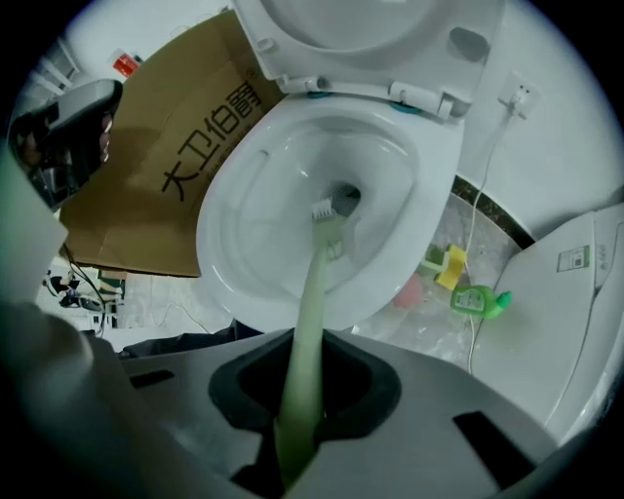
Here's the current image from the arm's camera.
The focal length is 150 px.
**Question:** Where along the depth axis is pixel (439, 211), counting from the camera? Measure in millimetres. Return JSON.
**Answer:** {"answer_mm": 120}

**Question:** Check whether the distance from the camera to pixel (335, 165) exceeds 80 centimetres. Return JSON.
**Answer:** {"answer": false}

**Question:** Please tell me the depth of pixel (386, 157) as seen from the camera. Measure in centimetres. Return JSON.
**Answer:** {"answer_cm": 22.1}

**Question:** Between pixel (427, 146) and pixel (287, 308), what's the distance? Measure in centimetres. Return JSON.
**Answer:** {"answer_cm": 26.1}

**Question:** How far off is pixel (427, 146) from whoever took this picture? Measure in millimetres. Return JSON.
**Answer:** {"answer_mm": 133}

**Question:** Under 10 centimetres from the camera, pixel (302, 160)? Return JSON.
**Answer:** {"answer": false}

